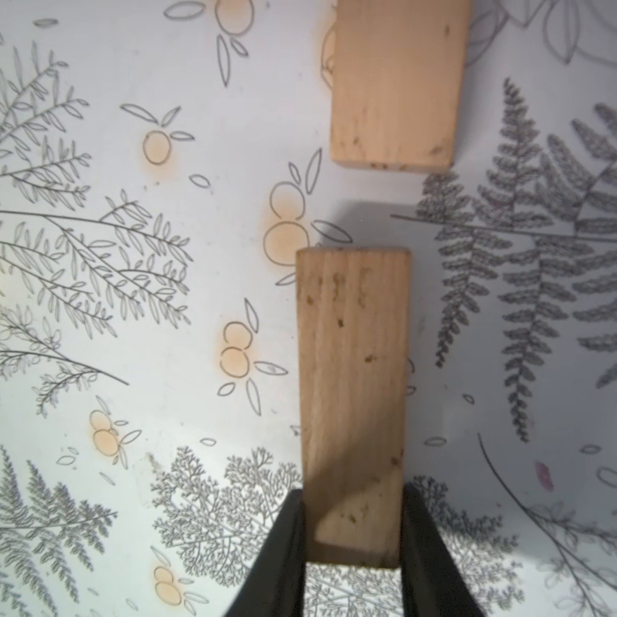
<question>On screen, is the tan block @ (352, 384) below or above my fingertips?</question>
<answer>above</answer>
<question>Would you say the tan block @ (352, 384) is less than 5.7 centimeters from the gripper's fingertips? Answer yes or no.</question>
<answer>yes</answer>
